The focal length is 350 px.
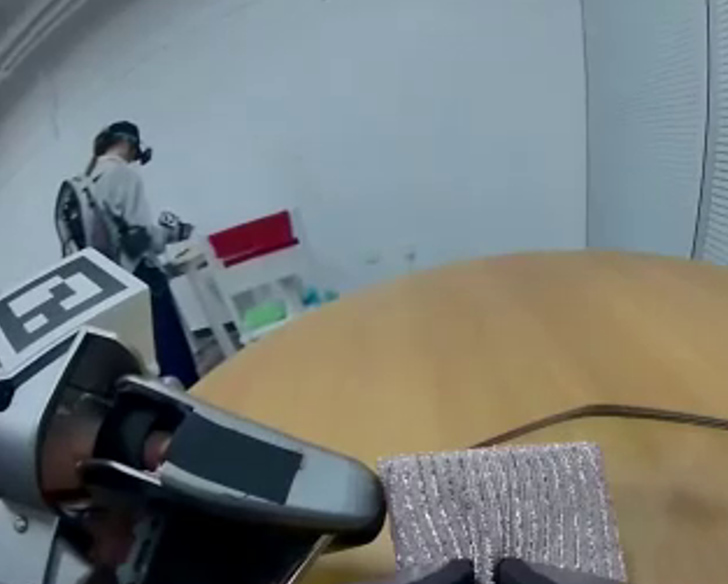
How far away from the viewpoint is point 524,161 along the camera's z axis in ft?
5.841

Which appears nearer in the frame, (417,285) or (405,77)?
(417,285)

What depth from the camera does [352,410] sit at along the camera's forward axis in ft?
0.994

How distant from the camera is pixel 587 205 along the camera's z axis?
1673 millimetres

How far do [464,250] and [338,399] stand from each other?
6.247 feet

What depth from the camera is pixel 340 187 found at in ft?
7.312

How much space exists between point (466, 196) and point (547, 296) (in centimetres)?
169.0

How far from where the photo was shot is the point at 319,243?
2419 millimetres

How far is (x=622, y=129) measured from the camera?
1142 millimetres

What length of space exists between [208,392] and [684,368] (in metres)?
0.516

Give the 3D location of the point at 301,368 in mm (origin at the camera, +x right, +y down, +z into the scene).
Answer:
(-73, 83, 404)

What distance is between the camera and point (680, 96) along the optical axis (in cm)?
72.1

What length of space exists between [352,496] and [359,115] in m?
2.187

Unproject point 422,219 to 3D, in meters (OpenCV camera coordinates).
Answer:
(0.327, -0.431, 2.126)

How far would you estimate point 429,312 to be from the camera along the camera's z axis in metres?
0.452

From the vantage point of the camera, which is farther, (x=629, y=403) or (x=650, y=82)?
(x=650, y=82)

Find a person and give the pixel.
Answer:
(108, 208)

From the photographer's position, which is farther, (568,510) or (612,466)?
(612,466)
